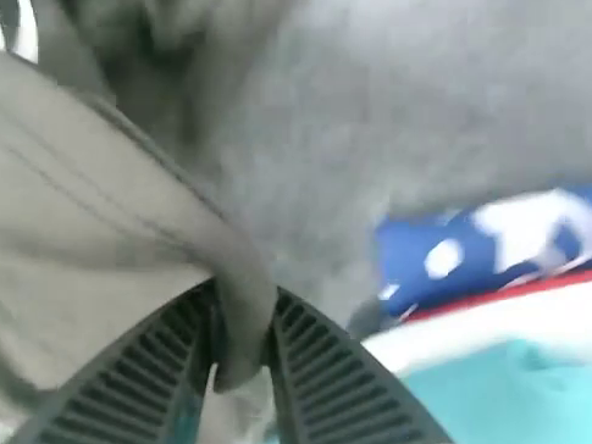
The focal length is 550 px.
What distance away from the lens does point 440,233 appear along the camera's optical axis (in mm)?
192

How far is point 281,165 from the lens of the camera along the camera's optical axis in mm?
200

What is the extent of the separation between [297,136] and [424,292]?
7.1 centimetres

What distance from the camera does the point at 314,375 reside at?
10.1 cm

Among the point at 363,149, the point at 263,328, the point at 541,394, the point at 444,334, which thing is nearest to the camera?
the point at 263,328

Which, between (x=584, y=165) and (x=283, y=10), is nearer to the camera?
(x=283, y=10)

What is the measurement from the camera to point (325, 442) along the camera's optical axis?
85mm

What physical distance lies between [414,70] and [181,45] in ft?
0.268

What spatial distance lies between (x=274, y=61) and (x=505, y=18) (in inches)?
3.24

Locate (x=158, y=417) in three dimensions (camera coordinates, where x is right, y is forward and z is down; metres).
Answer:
(-0.022, 0.089, 0.031)

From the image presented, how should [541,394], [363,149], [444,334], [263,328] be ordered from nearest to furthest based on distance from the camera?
[263,328] → [541,394] → [444,334] → [363,149]

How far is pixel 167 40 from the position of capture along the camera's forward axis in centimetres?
18.4

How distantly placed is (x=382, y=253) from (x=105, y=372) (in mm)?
121

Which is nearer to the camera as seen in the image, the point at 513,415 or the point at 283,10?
the point at 513,415

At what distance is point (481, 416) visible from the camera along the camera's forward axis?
15.8 centimetres

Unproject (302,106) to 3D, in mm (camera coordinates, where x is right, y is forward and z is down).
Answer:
(2, 194, -41)

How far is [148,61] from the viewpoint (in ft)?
0.608

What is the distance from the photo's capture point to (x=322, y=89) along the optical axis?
194 millimetres

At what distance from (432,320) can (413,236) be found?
29mm

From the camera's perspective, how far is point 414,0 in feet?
0.615

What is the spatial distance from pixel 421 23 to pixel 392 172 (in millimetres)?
53

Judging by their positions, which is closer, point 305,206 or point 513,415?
point 513,415

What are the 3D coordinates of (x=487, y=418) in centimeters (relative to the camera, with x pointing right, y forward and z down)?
(5.3, 15.7, 5.5)
